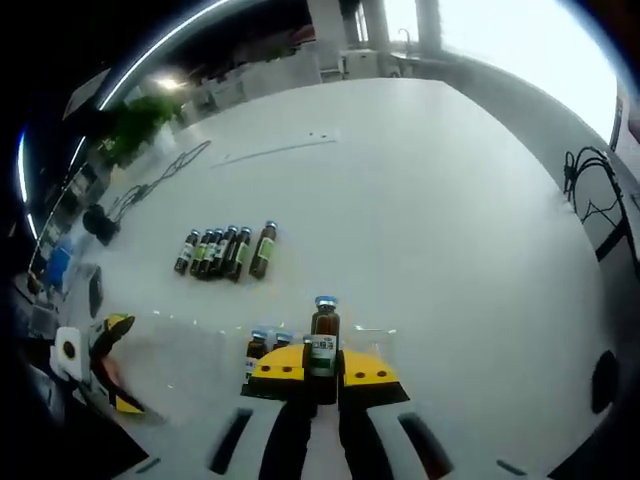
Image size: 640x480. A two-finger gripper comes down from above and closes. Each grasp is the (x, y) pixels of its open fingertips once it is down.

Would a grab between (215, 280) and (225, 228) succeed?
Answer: Yes

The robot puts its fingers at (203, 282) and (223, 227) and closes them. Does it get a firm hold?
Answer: Yes

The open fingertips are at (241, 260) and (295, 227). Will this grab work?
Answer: No

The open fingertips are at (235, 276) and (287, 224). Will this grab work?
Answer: No

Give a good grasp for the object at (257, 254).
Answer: [[252, 249], [282, 250]]

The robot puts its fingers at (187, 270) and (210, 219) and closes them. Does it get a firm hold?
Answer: No

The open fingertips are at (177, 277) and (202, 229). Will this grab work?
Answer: Yes

